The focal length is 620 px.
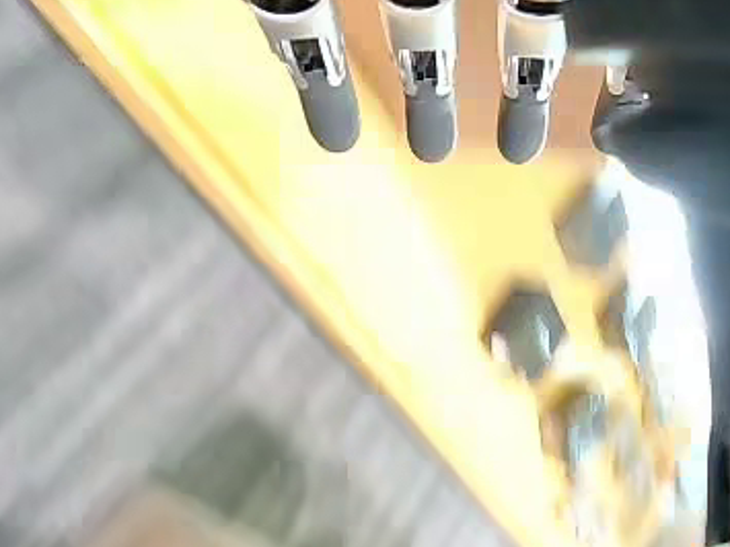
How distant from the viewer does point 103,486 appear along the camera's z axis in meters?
0.706

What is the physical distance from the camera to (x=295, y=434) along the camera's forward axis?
2.807 feet

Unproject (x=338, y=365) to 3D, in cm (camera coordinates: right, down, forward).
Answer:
(-3.2, 12.5, 87.5)

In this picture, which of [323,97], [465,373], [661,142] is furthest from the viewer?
[465,373]

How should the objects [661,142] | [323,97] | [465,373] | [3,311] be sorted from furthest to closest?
[465,373], [3,311], [323,97], [661,142]

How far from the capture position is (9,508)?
2.143 feet

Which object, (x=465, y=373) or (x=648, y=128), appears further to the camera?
(x=465, y=373)

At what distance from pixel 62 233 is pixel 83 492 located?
10.25 inches

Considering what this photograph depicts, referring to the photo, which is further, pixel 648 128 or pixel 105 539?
pixel 105 539

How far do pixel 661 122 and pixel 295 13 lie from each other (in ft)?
0.311

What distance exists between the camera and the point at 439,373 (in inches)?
27.48

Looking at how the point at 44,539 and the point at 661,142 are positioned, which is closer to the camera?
the point at 661,142

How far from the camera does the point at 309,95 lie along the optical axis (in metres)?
0.169

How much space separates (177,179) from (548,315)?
1.467ft

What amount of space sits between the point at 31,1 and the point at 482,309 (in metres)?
0.507

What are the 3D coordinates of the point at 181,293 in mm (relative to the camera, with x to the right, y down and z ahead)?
(-186, 20, 713)

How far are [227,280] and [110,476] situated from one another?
224mm

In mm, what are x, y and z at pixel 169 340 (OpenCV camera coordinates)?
(-198, 70, 716)

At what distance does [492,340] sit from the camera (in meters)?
0.732

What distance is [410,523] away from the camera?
1.052 metres

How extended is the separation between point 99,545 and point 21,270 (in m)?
0.285

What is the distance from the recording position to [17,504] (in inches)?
25.92

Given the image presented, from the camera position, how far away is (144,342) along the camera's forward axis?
2.297 feet
